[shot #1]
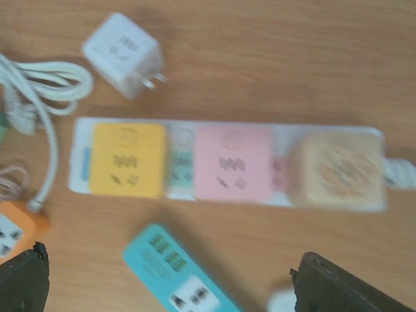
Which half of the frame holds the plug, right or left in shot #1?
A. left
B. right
A.
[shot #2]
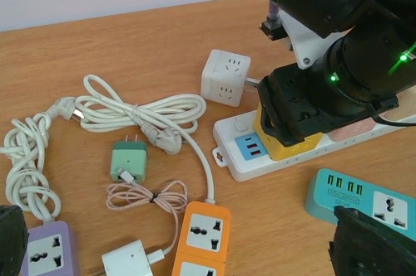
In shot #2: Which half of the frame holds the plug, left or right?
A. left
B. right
A.
